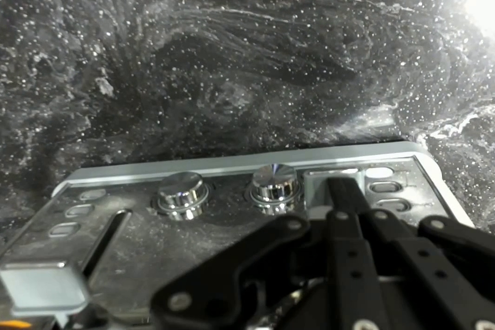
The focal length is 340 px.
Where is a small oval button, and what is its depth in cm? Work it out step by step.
Location: (379, 171)
Endpoints: (365, 172), (393, 172)
Span in the image = 393 − 365 = 28 px
Real span ≈ 1.7 cm
Depth = focal length × real span ÷ span in the image = 340 × 1.7 ÷ 28 = 20.6 cm
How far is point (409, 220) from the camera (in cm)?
17.4
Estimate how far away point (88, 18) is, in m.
0.21
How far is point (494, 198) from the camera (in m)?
0.27
